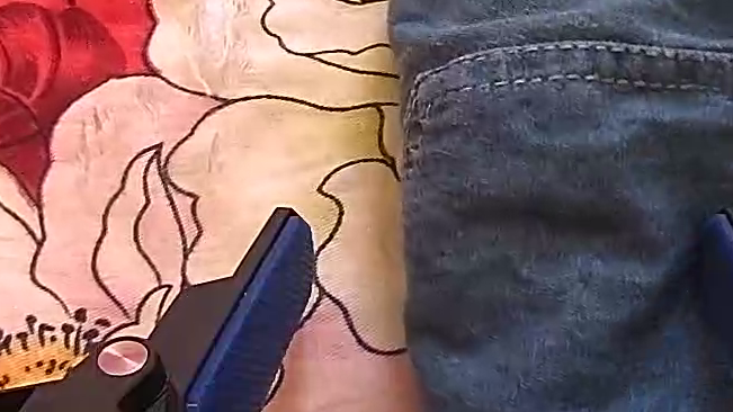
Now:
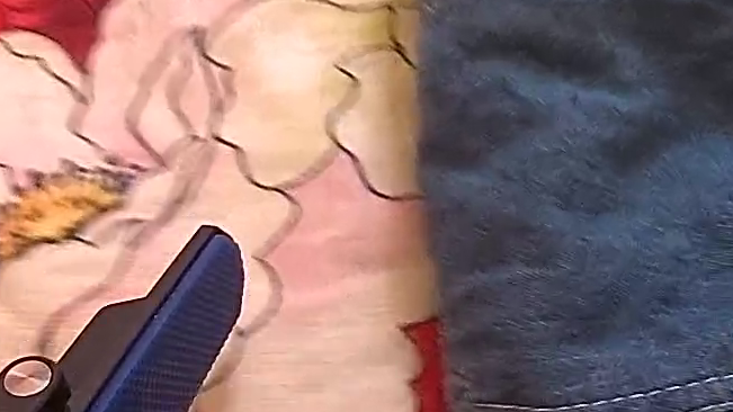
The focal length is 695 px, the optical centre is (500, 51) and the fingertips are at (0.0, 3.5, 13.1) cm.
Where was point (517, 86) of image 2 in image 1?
[518, 261]
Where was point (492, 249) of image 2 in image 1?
out of view
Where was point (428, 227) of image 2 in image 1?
[424, 401]
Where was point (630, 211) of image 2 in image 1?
[641, 390]
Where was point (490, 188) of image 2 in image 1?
[488, 382]
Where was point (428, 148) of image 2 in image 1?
[418, 323]
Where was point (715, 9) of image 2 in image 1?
out of view
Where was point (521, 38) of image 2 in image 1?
[522, 200]
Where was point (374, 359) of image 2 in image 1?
out of view
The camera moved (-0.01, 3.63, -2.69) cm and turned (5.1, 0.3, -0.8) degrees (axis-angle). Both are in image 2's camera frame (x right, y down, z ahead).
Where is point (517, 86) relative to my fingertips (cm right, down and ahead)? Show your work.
Match in image 1: (518, 261)
Lens distortion: small
Corrected for the turn = (518, 261) rotated by (-5.1, -0.3, 0.8) degrees = (511, 331)
Disparity in y = 331 − 86 = 245 px
Pixels from centre = 331 − 51 = 280 px
Depth = (focal length × move down − pixels from centre × move ahead) / disparity = (695 × 3.63 − 280 × (-2.69)) / 245 = (2522.85 − (-753.2)) / 245 = 3276.05 / 245 = 13.4 cm
Right of the camera = (x − centre x) × depth / focal length = (517 − 500) × 13.4 / 695 = 0.3 cm
Down from the camera = (y − centre y) × depth / focal length = (86 − 51) × 13.4 / 695 = 0.7 cm
Offset = (right, down, depth) − fingertips = (0.3, 0.7, 13.4) − (0.0, 3.5, 13.1) = (0.3, -2.8, 0.3) cm
Would the fingertips close on that exact spot? no
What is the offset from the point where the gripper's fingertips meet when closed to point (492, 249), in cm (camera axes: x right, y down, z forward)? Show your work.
Match in image 1: out of view, so can't triangulate
Estimated depth ≈ 11.5 cm
Right of the camera = (x − centre x) × depth / focal length = (492 − 500) × 11.5 / 695 = -0.1 cm
Down from the camera = (y − centre y) × depth / focal length = (249 − 51) × 11.5 / 695 = 3.3 cm
Offset = (right, down, depth) − fingertips = (-0.1, 3.3, 11.5) − (0.0, 3.5, 13.1) = (-0.1, -0.2, -1.6) cm
Would the fingertips close on that exact spot? yes
